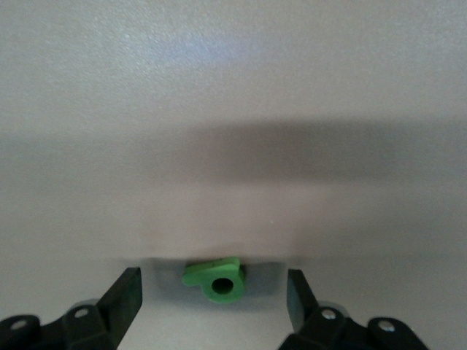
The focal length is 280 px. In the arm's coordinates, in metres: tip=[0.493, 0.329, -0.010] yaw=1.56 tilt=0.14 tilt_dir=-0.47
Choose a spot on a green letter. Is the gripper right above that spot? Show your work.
Green letter: at (215, 279)
Going straight down, the gripper lands at: (216, 278)
Error right in the picture ~ 0.001 m
Error up in the picture ~ 0.006 m
Picture right, in the arm's axes = (cos(yaw), sin(yaw)) = (cos(1.56), sin(1.56)) = (0.011, 1.000)
Picture up, in the arm's axes = (-sin(yaw), cos(yaw)) = (-1.000, 0.011)
Move = error right * picture right + error up * picture up = 0.001 * (0.011, 1.000) + 0.006 * (-1.000, 0.011) = (-0.006, 0.001) m
Target = tip + move = (0.493, 0.329) + (-0.006, 0.001) = (0.487, 0.330) m
Distance to move = sqrt((-0.006)**2 + 0.001**2) = 0.006 m
Lined up (within 0.02 m)? 0.006 < 0.02, so yes
